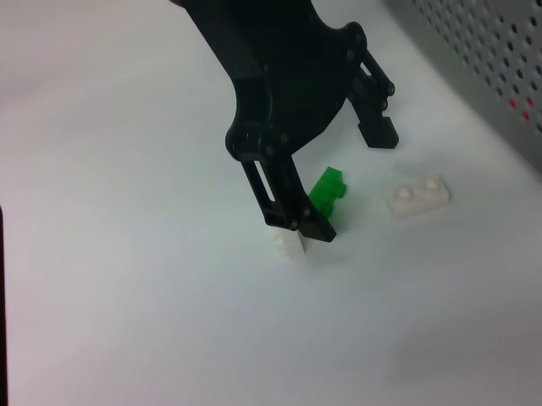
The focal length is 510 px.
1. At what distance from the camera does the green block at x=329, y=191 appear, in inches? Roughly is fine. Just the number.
12
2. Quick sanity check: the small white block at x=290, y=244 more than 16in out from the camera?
no
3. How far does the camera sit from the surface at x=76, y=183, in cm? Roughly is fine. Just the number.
36
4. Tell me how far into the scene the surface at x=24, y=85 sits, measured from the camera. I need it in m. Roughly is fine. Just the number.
0.44
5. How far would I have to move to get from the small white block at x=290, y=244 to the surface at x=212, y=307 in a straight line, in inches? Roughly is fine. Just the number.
2
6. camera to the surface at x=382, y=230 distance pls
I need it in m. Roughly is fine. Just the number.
0.29
